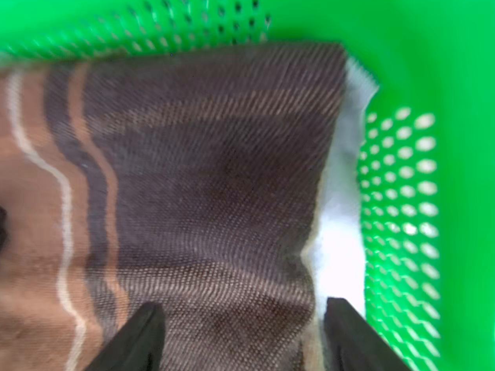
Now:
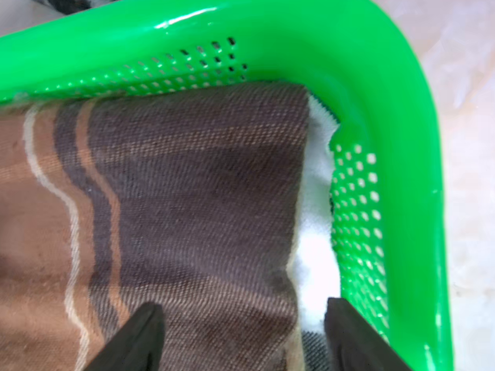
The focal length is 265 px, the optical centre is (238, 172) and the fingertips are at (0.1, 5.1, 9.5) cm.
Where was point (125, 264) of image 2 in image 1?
[124, 246]
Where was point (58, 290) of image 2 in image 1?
[50, 272]
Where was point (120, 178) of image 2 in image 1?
[120, 152]
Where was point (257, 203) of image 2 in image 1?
[274, 180]
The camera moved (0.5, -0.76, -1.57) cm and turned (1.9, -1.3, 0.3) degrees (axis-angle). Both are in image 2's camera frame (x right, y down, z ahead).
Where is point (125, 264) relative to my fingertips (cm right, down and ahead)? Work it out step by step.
Match in image 1: (124, 246)
Lens distortion: small
Corrected for the turn = (124, 246) rotated by (-1.9, 1.3, -0.3) degrees = (130, 255)
Parallax in y = 255 - 264 = -9 px, too small to triangulate
Depth by eye: about 16.5 cm
Right of the camera: about -7.0 cm
Down from the camera: about 5.4 cm
From the fingertips = (right, down, depth) - fingertips = (-7.0, 5.4, 16.5) - (0.1, 5.1, 9.5) = (-7.1, 0.3, 7.0) cm
Between the fingers? no
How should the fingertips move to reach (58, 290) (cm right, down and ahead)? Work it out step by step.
Match in image 1: (50, 272)
Lens distortion: small
Corrected for the turn = (50, 272) rotated by (-1.9, 1.3, -0.3) degrees = (57, 281)
Parallax in y = 281 - 290 = -9 px, too small to triangulate
Depth by eye: about 17.6 cm
Right of the camera: about -12.0 cm
Down from the camera: about 7.3 cm
From the fingertips = (right, down, depth) - fingertips = (-12.0, 7.3, 17.6) - (0.1, 5.1, 9.5) = (-12.1, 2.2, 8.1) cm
Between the fingers? no
